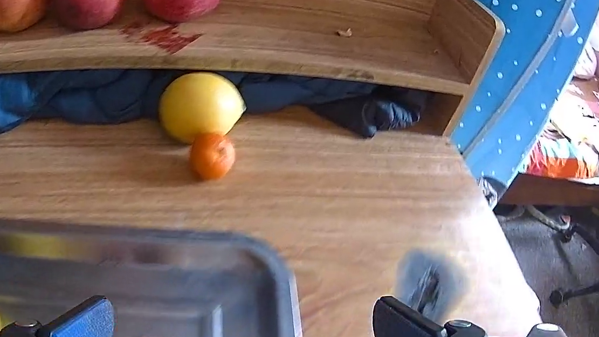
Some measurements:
Question: If the bunched blue cloth @ (34, 101) were picked up and set down at the metal tray @ (228, 290), which way would it have moved across the image: left or right?
Answer: right

Question: If you start at the lemon @ (201, 107) and move toward the metal tray @ (228, 290) in the picture, do you go down or up?
Answer: down

Question: Taking the lemon @ (201, 107) as the fixed target, in which direction, right or left, must the bunched blue cloth @ (34, 101) travel within the frame?
Answer: right

Question: Tell me whether the metal tray @ (228, 290) needs to go down or up in the image to reach the bunched blue cloth @ (34, 101).
Answer: up

Question: Which side of the image would the small orange @ (213, 155) move toward on its way to the bunched blue cloth @ (34, 101), the left or the right?
Answer: left

Question: Is the small orange @ (213, 155) more than 0.08 metres wide from edge to edge?
Answer: no

